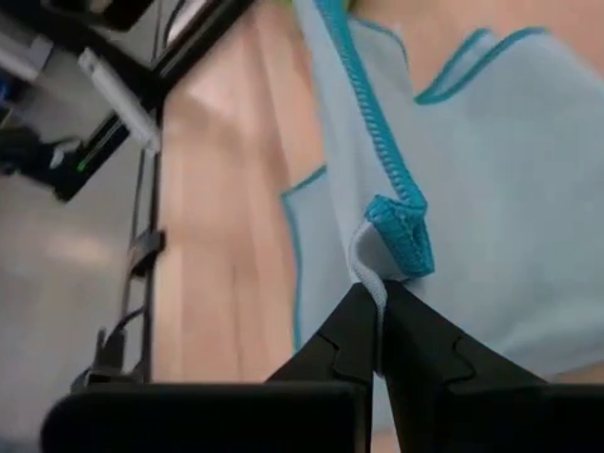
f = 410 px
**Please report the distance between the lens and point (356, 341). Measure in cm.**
7.0 cm.

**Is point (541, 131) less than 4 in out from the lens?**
No.

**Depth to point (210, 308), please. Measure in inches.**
12.8 in.

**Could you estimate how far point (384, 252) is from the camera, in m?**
0.109 m.

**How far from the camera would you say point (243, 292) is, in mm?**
304 mm.

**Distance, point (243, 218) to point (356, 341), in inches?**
10.9 in.

